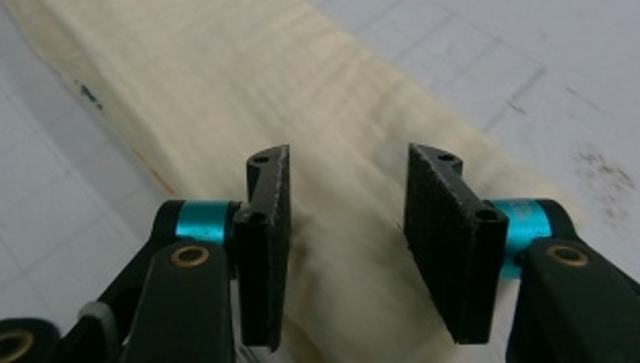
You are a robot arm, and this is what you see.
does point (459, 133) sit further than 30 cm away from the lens Nope.
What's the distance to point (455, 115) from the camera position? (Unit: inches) It's about 5.7 in away.
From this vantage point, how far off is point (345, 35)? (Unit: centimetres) 15.9 cm or so.
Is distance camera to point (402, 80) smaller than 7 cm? Nope.
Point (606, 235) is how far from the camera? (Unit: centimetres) Approximately 12.9 cm.
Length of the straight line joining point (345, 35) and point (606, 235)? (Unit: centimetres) 10.4 cm or so.
